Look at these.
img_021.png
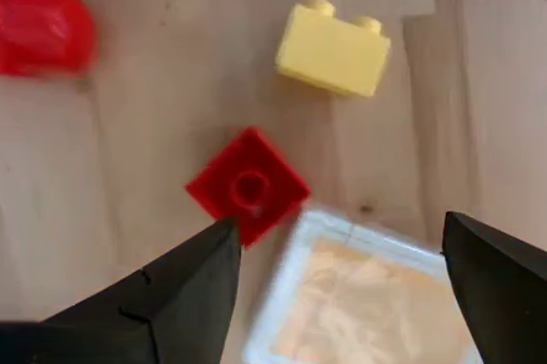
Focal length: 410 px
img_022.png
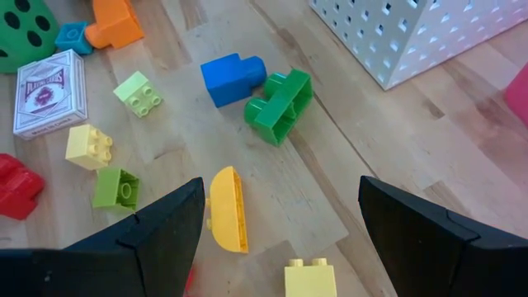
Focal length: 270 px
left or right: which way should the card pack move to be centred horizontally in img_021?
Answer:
Left.
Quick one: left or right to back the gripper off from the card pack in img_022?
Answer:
Right.
